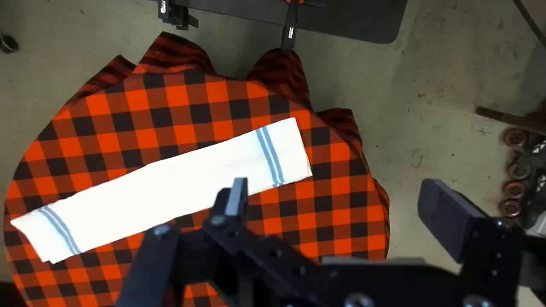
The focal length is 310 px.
Width of the towel please. I need it in m. Reply in plain English. It measures about 0.140 m.
The towel: how long (m)? Reply in plain English. I'd put the towel at 0.675 m.
What distance separates the towel from the camera (m)? Reply in plain English. I'd estimate 0.697 m.
